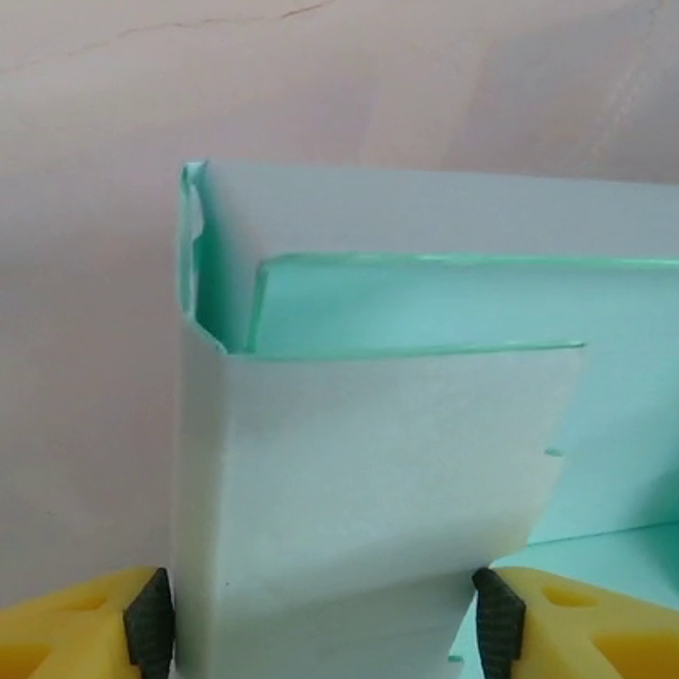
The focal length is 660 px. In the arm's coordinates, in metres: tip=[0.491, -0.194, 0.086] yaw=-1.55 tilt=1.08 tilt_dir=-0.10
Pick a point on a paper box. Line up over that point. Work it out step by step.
Paper box: pixel (364, 457)
Where the gripper would land: (327, 598)
Offset right in the picture ≈ -0.001 m
Offset up in the picture ≈ 0.009 m
Picture right, in the arm's axes = (cos(yaw), sin(yaw)) = (cos(-1.55), sin(-1.55)) = (0.021, -1.000)
Picture up, in the arm's axes = (-sin(yaw), cos(yaw)) = (1.000, 0.021)
Move = offset right · picture right + offset up · picture up = -0.001 · (0.021, -1.000) + 0.009 · (1.000, 0.021) = (0.009, 0.001) m
Target = tip + move = (0.491, -0.194) + (0.009, 0.001) = (0.500, -0.193) m
Length of the move = √(0.009² + 0.001²) = 0.009 m
Already lined up (within 0.02 m)? 0.009 < 0.02, so yes
